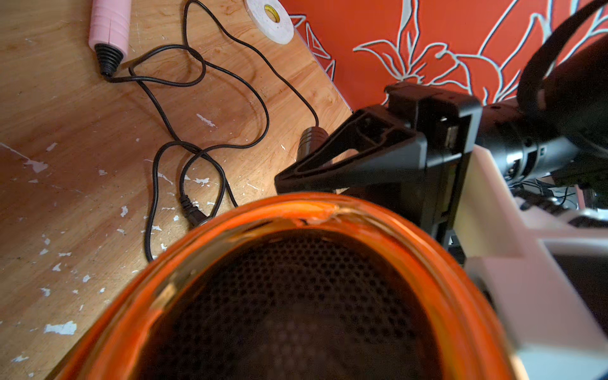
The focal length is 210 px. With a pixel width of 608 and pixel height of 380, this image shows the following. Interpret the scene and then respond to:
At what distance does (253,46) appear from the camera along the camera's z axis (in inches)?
17.05

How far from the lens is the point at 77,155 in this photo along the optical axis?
8.61 inches

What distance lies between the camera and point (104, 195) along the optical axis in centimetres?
22.3

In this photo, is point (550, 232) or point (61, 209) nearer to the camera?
point (550, 232)

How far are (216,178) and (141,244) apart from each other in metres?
0.115

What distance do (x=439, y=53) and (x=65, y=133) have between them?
2.313 feet

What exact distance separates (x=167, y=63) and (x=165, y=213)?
204 mm

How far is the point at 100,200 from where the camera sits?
22.1 cm

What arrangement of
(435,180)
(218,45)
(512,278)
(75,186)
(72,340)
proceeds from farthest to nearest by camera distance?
(218,45), (75,186), (72,340), (435,180), (512,278)

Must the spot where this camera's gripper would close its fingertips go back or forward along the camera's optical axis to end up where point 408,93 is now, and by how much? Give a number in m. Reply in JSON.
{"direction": "forward", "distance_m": 0.033}

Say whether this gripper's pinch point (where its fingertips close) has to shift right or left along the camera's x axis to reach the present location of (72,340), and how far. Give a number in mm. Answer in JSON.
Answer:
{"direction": "left", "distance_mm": 205}

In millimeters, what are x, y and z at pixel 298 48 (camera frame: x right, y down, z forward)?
(-23, -318, 534)

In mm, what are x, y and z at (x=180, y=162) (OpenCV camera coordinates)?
(-168, -27, 282)

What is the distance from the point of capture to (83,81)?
239 millimetres

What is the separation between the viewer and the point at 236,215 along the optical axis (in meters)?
0.065

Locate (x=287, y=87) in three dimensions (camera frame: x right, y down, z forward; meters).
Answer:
(-0.044, -0.198, 0.468)

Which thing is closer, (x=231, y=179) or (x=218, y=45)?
(x=231, y=179)

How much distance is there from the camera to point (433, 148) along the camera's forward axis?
117 mm

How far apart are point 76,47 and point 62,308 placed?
0.856 feet

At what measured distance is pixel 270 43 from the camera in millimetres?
468

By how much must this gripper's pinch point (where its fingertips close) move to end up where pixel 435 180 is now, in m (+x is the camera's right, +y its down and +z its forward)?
(0.072, -0.052, 0.025)

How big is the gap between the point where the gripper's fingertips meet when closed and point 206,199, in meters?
0.242

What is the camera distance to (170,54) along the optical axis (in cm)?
31.3

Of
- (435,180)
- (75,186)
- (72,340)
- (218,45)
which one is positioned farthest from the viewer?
(218,45)

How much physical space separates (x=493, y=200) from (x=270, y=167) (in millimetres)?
321

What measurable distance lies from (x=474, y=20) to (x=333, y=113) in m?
0.355

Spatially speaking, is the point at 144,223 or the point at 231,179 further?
the point at 231,179
